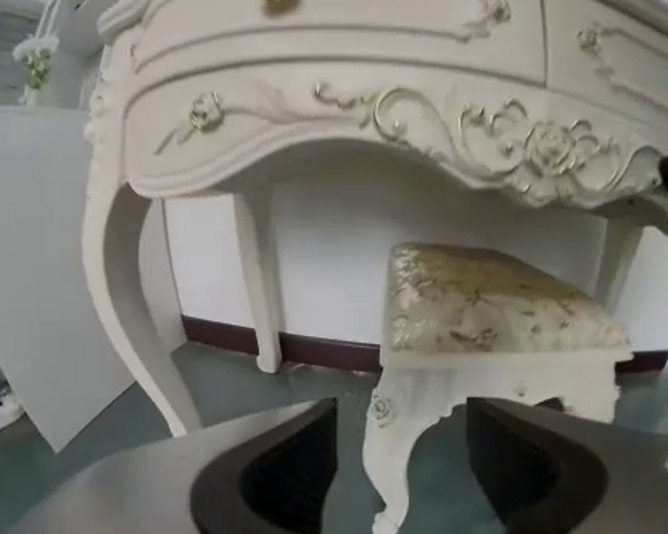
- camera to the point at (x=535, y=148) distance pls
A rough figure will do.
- ~117 mm
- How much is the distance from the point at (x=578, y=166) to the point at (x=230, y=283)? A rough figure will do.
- ~823 mm
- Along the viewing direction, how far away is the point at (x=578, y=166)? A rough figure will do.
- ~110 mm
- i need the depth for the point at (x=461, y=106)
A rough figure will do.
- ~130 mm
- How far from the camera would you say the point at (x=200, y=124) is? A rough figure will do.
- ~169 mm
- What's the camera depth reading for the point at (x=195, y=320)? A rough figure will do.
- ~872 mm
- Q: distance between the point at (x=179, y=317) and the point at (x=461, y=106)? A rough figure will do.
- ~1026 mm
